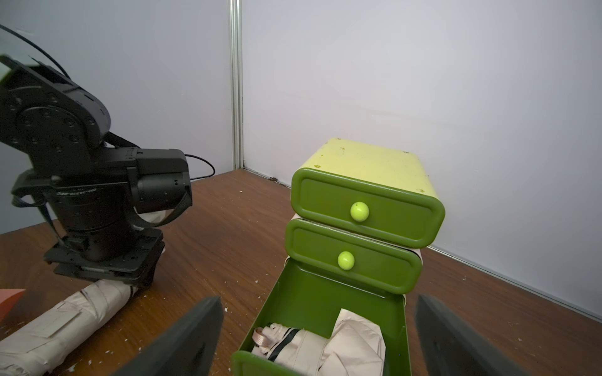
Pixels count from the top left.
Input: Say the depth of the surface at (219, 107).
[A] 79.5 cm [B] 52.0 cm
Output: [A]
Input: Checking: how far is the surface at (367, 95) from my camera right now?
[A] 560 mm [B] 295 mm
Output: [A]
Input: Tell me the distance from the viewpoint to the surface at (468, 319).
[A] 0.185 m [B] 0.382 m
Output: [B]
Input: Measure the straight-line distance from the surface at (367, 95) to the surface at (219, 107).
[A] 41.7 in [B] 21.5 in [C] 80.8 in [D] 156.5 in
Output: [B]
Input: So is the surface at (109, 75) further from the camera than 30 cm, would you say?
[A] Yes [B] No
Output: [A]
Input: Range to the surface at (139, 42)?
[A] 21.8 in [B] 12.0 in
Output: [A]
